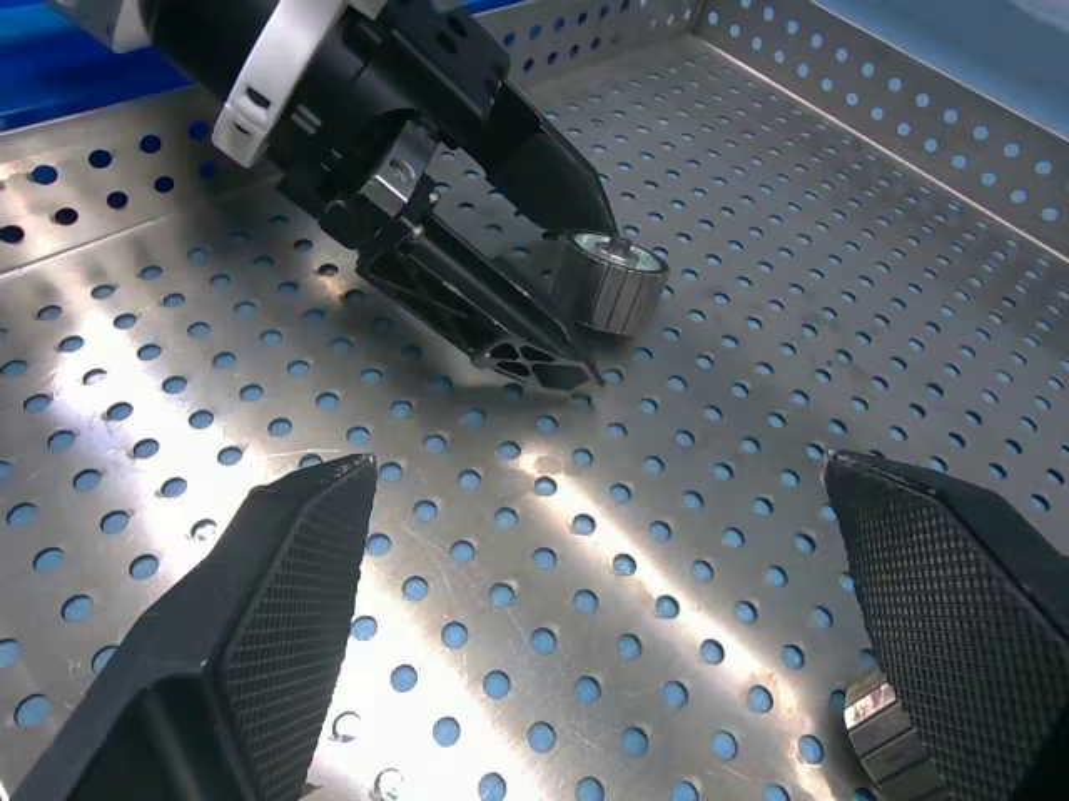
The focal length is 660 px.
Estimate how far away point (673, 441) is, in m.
0.213
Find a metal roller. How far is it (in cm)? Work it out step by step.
Pixel: (610, 282)
Edges: (557, 267), (656, 299)
Size in pixels = √((656 − 557)² + (299 − 267)²) = 104 px
Actual size ≈ 3.4 cm
Depth = focal length × actual size ÷ size in pixels = 660 × 3.4 ÷ 104 = 21.6 cm
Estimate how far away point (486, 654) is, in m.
0.164
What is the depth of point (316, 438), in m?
0.192
